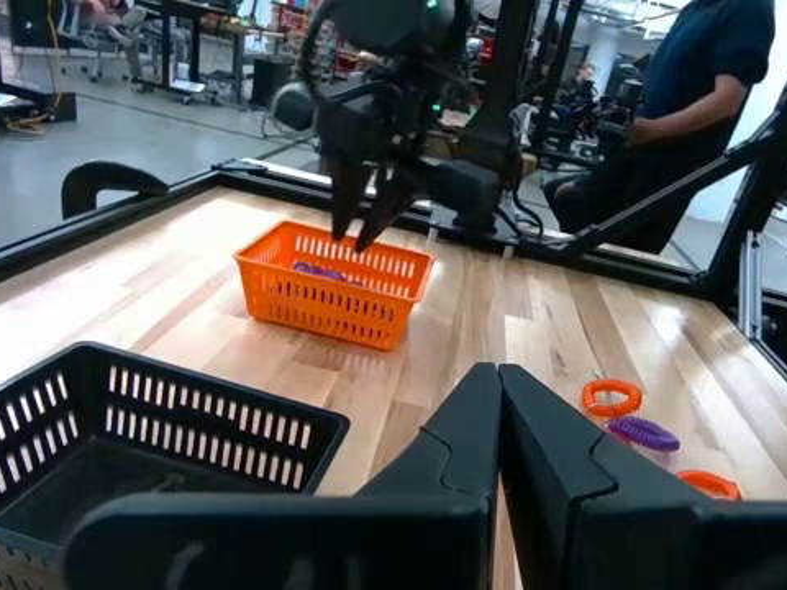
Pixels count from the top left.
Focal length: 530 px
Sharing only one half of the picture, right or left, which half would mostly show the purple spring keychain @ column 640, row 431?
right
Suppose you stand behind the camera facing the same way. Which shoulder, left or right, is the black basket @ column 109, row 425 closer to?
left
